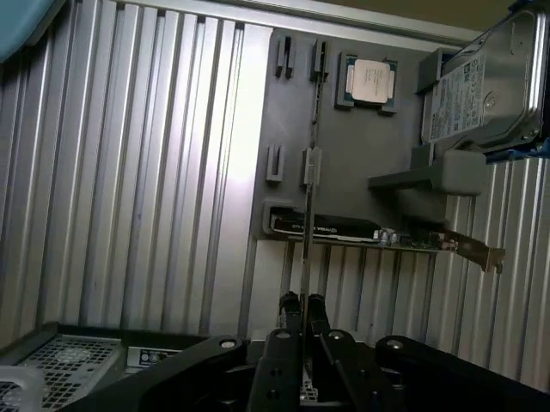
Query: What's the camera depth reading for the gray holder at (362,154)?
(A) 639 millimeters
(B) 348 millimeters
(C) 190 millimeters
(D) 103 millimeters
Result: (B) 348 millimeters
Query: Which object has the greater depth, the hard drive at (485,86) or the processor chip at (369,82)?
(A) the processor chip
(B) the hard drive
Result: (A) the processor chip
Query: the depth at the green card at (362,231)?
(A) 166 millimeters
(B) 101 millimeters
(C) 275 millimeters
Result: (C) 275 millimeters
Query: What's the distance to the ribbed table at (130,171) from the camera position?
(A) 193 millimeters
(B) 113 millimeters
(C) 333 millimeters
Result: (C) 333 millimeters
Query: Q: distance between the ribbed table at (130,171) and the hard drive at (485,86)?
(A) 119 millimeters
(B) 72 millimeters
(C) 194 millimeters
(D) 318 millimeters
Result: (D) 318 millimeters
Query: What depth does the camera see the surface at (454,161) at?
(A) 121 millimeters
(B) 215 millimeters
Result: (B) 215 millimeters
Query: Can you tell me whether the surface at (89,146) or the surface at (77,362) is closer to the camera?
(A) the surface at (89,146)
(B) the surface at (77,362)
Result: (B) the surface at (77,362)
